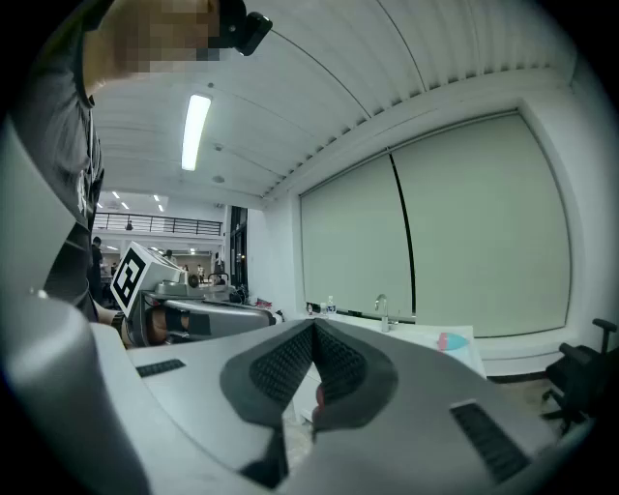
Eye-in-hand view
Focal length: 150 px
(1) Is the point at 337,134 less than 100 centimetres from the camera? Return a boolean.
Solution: False
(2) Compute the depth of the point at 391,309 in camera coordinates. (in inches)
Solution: 61.9 inches
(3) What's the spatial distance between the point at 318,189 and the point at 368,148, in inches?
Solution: 42.4 inches
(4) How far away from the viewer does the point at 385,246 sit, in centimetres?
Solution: 166.3 centimetres
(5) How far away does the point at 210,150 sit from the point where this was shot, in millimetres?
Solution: 1761 millimetres
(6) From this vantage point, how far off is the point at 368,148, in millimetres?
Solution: 1639 millimetres
